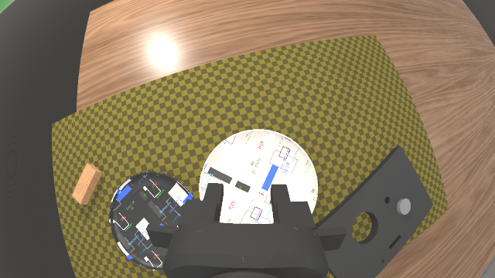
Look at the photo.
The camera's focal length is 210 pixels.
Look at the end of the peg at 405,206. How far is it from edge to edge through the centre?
25 mm
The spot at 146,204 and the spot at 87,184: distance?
99 mm
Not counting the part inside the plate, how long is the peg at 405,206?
8 mm
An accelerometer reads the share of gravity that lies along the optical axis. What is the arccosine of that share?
16 degrees
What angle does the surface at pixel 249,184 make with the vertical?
90 degrees
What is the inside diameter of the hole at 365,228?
47 mm
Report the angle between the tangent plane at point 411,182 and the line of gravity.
90 degrees
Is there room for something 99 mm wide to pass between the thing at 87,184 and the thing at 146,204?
no
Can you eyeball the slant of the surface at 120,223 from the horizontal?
22 degrees
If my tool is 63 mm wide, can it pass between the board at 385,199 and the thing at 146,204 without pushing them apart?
yes
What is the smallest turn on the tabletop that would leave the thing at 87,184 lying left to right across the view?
62 degrees
